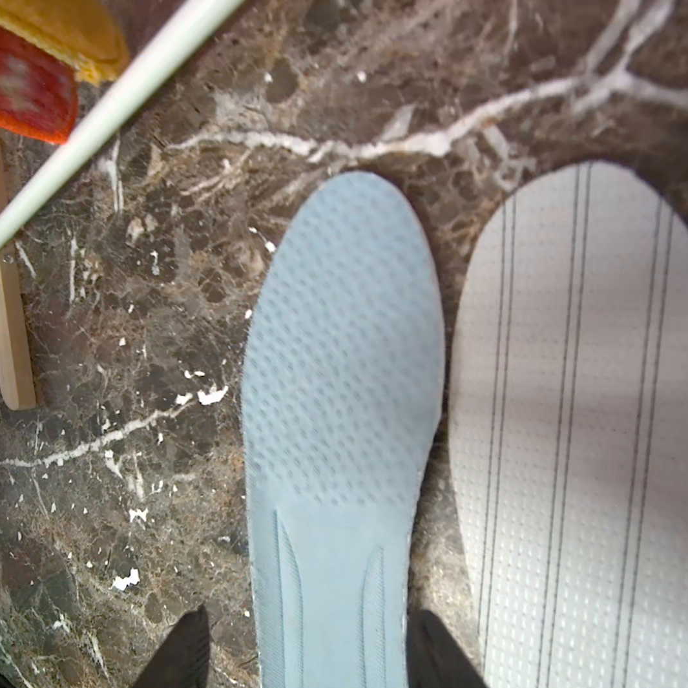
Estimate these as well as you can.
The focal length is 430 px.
**Seen through the front of a slide of this image, which side holds the white bar, right or left?
a) left b) right**
a

**Which side of the white bar is the grey-blue insole on, right or left?
a) right b) left**
a

